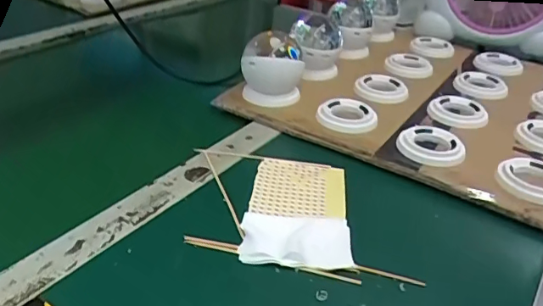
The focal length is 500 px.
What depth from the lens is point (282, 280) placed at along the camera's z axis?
1.280ft

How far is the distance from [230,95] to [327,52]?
0.583ft

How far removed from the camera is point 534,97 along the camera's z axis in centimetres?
72.7

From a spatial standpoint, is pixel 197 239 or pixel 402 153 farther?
pixel 402 153

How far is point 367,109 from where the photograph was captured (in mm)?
625

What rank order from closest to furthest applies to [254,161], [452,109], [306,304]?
[306,304], [254,161], [452,109]

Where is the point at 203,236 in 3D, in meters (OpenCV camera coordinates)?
(-0.058, 0.072, 0.423)

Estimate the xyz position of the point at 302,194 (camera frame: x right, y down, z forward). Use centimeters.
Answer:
(3.1, 4.1, 49.4)

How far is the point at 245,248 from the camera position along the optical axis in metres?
0.41

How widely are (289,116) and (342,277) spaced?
0.27 metres

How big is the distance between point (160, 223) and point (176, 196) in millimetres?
43

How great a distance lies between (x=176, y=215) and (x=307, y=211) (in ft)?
0.40

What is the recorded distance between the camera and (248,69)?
0.64 m

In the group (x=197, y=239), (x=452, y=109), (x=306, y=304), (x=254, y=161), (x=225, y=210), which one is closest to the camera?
(x=306, y=304)

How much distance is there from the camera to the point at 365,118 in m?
0.61

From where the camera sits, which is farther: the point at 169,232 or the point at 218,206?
the point at 218,206

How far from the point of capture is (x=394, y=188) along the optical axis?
0.54 metres

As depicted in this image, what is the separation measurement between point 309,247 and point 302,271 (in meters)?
0.02

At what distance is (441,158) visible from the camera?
53.6cm

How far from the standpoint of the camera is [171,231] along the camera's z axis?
425 millimetres

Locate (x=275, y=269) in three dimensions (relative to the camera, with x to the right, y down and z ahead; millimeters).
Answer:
(3, 94, 397)

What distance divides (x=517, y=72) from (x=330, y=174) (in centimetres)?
50.9

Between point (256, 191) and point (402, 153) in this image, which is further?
point (402, 153)
